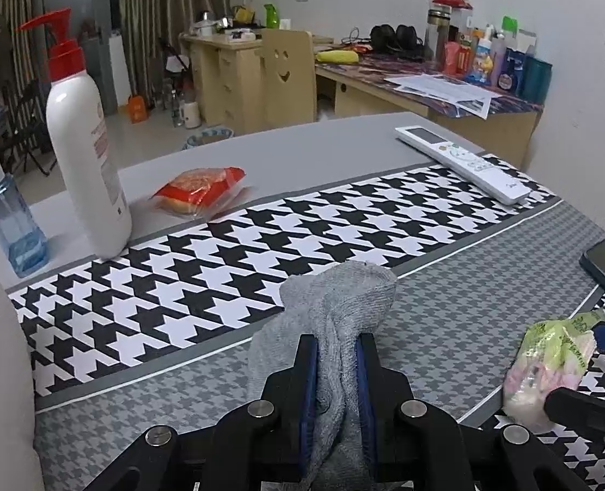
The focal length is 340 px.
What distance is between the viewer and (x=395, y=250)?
25.2 cm

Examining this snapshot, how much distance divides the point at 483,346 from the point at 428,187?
19.3 centimetres

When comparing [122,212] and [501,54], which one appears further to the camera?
[501,54]

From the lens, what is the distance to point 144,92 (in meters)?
2.913

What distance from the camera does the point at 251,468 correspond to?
6.1 centimetres

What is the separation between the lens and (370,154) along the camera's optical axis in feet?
1.255

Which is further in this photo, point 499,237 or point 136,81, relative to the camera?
point 136,81

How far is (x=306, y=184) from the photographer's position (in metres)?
0.328

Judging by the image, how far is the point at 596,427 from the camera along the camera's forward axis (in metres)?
0.082

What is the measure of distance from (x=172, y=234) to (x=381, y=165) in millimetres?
233

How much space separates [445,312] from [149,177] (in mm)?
327

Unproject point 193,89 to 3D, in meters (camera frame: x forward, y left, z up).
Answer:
(2.526, 0.951, 1.322)

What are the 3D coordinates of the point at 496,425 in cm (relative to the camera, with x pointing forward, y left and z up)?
(14.1, -10.4, -9.9)

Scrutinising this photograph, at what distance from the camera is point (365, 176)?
340 millimetres

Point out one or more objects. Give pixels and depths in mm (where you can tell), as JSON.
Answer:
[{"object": "red snack packet", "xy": [200, 189], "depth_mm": 279}, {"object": "white pump bottle", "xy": [83, 151], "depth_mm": 189}, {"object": "blue spray bottle", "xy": [9, 216]}, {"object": "grey sock", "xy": [333, 314], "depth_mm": 130}, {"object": "houndstooth table cloth", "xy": [202, 271], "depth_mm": 236}, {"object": "white remote", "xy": [464, 162], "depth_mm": 340}]

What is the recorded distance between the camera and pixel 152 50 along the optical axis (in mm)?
2731

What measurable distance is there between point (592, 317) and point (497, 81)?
38.50 inches

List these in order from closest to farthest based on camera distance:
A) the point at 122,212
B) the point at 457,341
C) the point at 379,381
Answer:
the point at 379,381
the point at 457,341
the point at 122,212
